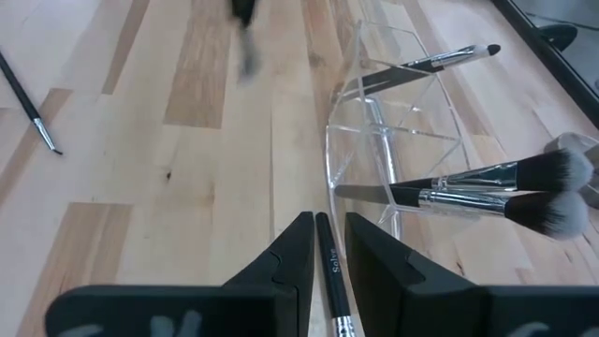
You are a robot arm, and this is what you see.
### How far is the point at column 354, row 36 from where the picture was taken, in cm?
38.8 centimeters

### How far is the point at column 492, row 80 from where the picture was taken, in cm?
41.6 centimeters

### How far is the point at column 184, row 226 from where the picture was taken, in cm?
20.3 centimeters

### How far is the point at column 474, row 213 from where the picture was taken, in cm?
15.5 centimeters

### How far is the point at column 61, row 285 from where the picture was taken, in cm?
16.8 centimeters

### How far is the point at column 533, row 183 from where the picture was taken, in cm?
13.9 centimeters

